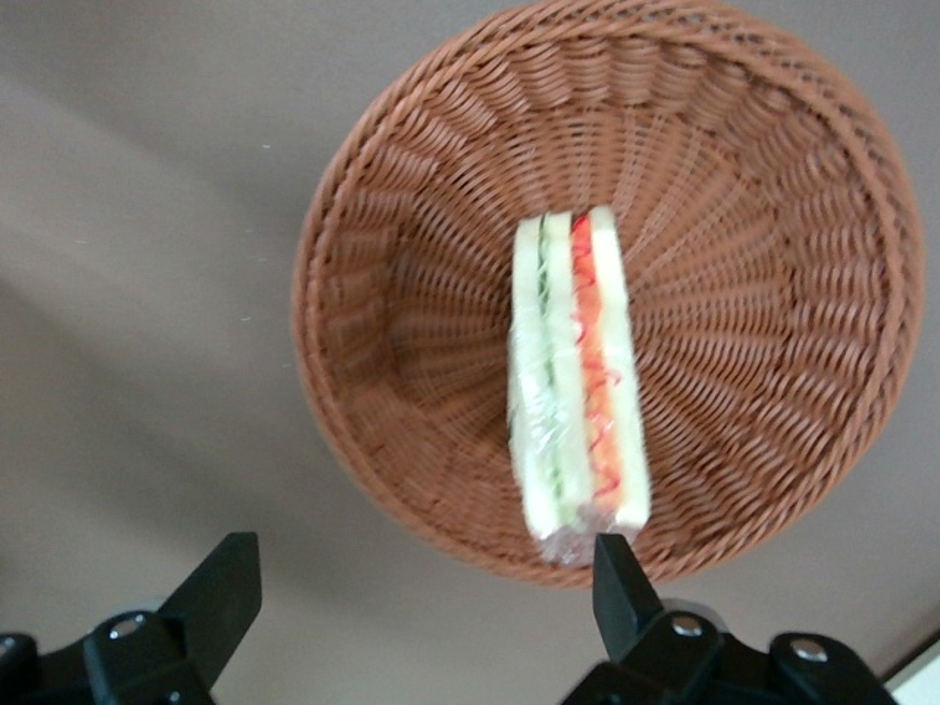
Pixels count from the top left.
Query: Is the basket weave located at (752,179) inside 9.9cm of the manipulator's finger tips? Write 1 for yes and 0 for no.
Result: 0
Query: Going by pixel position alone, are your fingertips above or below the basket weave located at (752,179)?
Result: below
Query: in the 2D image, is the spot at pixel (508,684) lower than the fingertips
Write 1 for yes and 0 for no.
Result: 1
